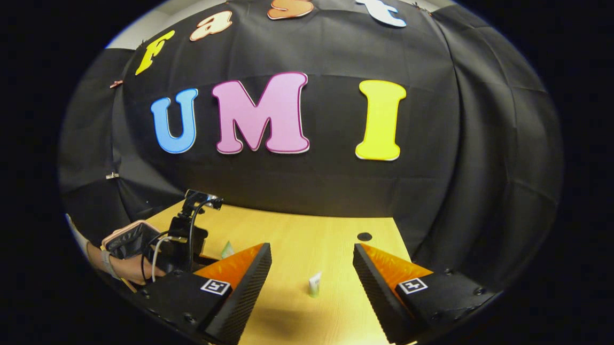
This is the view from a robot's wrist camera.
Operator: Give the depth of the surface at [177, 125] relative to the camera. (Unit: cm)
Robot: Somewhere near 58.5 cm.
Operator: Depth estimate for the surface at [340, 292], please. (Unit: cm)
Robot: About 33.6 cm from the camera.
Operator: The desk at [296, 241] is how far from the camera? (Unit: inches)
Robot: Somewhere near 22.0 in.
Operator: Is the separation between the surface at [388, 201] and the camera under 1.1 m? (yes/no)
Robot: Yes.
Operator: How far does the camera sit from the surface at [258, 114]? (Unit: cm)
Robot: Roughly 54.6 cm.
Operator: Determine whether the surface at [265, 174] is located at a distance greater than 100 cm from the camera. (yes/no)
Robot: No.
